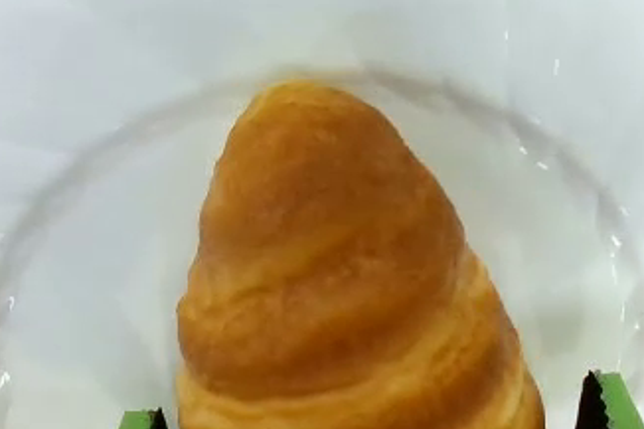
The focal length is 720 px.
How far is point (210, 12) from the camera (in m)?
0.106
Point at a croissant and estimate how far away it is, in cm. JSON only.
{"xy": [360, 408], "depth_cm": 10.7}
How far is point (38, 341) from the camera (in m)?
0.133
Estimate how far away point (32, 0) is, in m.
0.100
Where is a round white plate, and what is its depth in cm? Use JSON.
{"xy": [12, 171], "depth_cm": 11.5}
